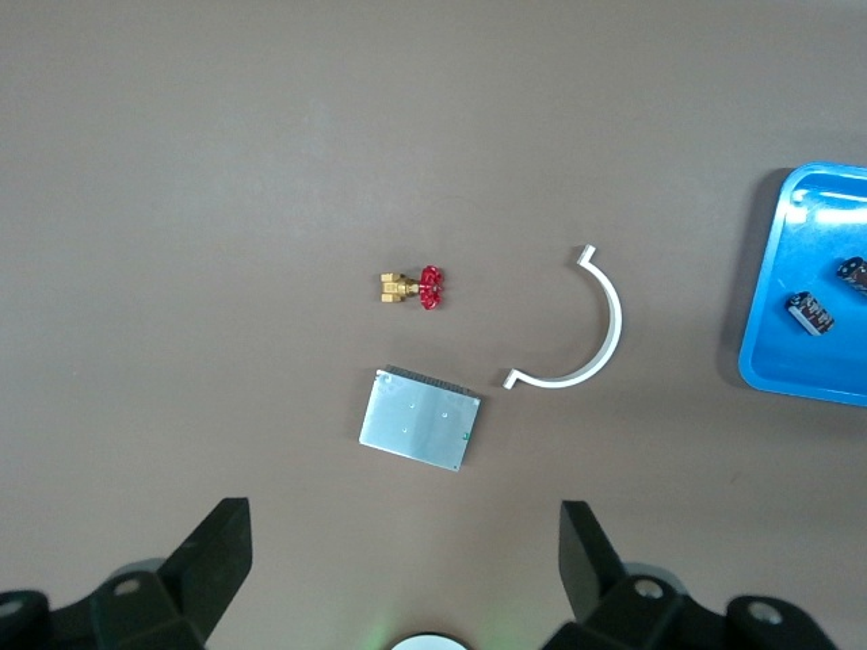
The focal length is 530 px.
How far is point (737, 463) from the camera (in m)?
0.66
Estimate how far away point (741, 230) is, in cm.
61.9
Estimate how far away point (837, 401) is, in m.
0.62
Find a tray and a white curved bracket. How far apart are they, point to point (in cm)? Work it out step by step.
Tray: pixel (820, 220), depth ≈ 60.8 cm
White curved bracket: pixel (615, 318), depth ≈ 62.0 cm
Gap across the image ≈ 26.4 cm
Depth gap = 62.0 − 60.8 = 1.2 cm
Total distance = √(gap across the image² + depth gap²) = √(26.4² + 1.2²) = 26.4 cm
